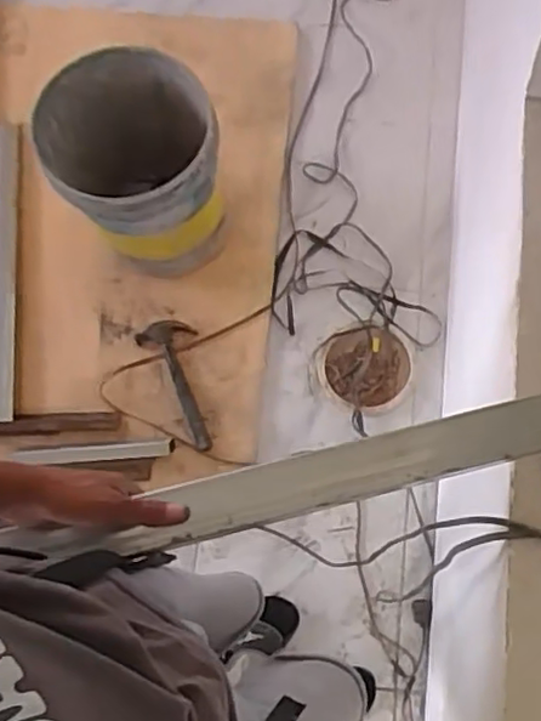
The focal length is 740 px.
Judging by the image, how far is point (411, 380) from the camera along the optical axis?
144.6 cm

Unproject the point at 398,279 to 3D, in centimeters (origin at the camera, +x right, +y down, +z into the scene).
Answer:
(26.8, -16.2, 152.8)

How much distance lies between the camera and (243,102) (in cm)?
168.2

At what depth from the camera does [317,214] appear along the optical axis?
1.596 metres

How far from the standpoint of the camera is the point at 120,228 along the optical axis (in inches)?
54.66

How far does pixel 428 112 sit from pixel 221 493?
128.3 cm

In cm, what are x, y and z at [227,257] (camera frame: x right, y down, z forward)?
(-7.9, -20.4, 158.7)

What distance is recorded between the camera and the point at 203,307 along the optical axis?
154.9cm

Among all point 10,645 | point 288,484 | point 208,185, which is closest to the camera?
point 10,645

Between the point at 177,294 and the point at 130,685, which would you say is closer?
the point at 130,685

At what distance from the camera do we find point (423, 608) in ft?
4.202

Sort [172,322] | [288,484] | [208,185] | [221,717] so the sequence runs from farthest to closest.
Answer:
1. [172,322]
2. [208,185]
3. [288,484]
4. [221,717]

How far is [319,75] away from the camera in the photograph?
1.702 meters

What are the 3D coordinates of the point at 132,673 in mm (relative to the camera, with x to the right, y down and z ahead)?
(-80, 184, 435)

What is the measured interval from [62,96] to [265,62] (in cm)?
50.6

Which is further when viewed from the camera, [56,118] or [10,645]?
[56,118]

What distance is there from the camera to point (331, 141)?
5.408ft

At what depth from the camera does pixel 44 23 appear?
1.753 metres

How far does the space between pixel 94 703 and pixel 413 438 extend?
13.46 inches

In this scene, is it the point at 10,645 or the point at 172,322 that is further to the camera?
the point at 172,322

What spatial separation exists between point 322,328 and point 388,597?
0.548 metres

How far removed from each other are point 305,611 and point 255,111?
1.052 metres

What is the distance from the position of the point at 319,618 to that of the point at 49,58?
1.325 m
